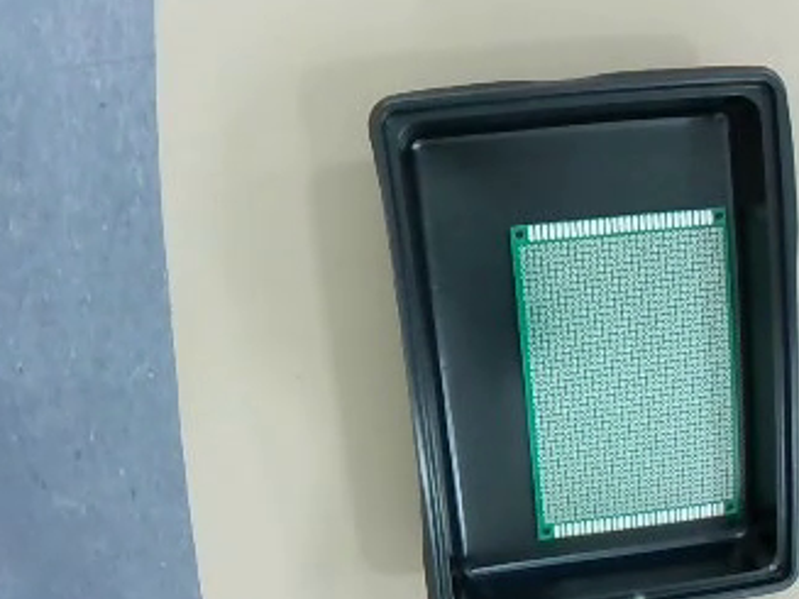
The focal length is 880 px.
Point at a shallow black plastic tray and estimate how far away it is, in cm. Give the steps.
Location: (477, 160)
Edge pixels: (410, 368), (795, 321)
Size in the image = √((795 − 410)² + (368 − 321)²) = 388 px
Real size ≈ 13.3 cm
Depth = focal length × real size / size in the image = 880 × 13.3 / 388 = 30.2 cm
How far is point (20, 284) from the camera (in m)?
1.164
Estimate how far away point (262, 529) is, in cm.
33.2
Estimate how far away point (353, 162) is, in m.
0.301
